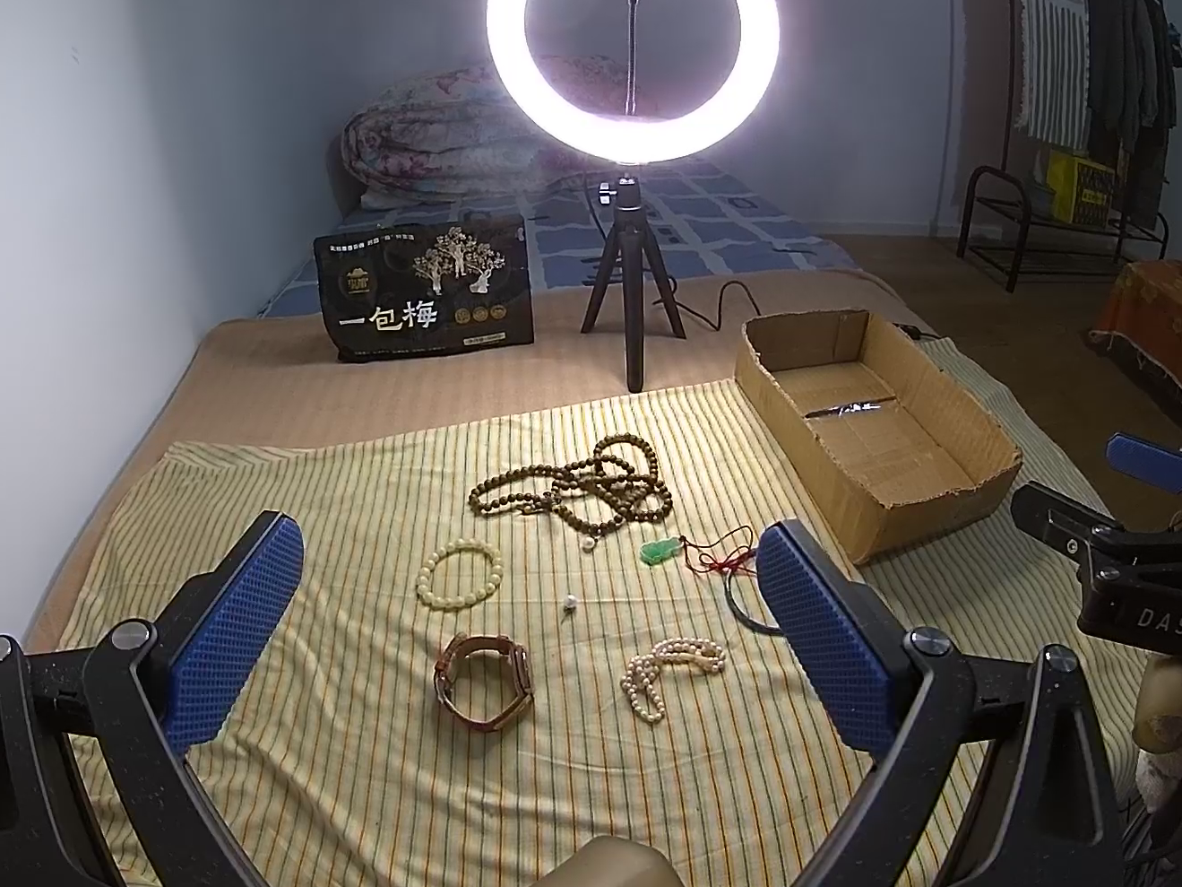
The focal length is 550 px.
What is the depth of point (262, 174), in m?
0.854
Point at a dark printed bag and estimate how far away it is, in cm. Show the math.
Location: (440, 289)
Edge pixels: (321, 301), (528, 277)
Span in the image = √((528 − 321)² + (301 − 277)²) = 208 px
Physical span ≈ 23.3 cm
Distance from the camera = focal length × physical span ÷ span in the image = 550 × 23.3 ÷ 208 = 61.6 cm
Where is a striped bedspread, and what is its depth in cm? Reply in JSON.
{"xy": [385, 819], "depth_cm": 21.3}
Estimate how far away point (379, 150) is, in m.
1.174
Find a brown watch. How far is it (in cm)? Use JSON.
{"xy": [465, 645], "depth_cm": 29.6}
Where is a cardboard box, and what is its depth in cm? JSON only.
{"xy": [898, 471], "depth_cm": 37.7}
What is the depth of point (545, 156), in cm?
122.9
